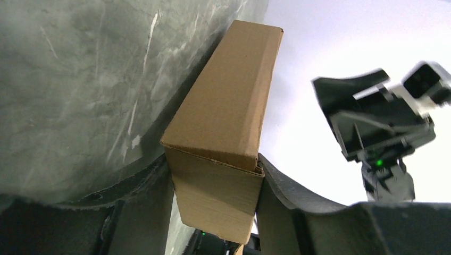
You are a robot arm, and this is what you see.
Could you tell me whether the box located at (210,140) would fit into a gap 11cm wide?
yes

